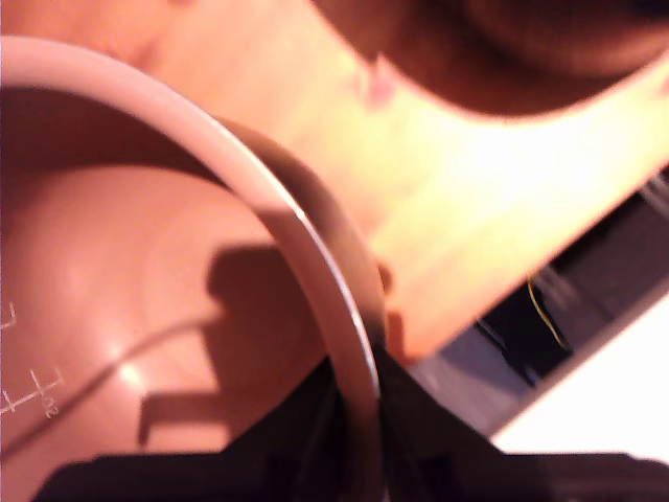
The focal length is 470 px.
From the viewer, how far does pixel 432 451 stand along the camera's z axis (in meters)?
0.078

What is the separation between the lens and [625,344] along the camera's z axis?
0.296m

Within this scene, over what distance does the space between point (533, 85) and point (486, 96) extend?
29 millimetres

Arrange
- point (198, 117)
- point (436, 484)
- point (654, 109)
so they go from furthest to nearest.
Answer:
1. point (654, 109)
2. point (198, 117)
3. point (436, 484)

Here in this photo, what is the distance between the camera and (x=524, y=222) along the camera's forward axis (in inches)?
12.40

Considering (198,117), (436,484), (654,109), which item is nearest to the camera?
(436,484)

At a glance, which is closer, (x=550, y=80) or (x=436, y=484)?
(x=436, y=484)

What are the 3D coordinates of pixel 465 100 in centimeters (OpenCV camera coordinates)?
(8.2, -9.5, 30.5)

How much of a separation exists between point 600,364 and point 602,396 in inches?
0.82

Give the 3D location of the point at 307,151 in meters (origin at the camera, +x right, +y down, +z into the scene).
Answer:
(-0.021, -0.067, 0.321)

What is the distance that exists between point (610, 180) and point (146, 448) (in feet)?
0.983

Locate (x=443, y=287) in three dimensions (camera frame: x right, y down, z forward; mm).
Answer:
(73, 26, 329)

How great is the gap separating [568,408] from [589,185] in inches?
5.66

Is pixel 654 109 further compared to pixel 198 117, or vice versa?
pixel 654 109

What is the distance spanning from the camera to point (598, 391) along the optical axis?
30.1cm

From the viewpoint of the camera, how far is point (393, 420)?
0.090 m

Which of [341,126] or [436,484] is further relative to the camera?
[341,126]

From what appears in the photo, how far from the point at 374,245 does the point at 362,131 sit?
7.7cm

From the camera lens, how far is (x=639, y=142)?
0.296m

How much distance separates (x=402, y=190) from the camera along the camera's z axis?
318mm

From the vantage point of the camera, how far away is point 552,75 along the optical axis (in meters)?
0.295

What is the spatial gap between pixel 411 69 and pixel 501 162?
0.084m

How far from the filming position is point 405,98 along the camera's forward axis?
1.012ft
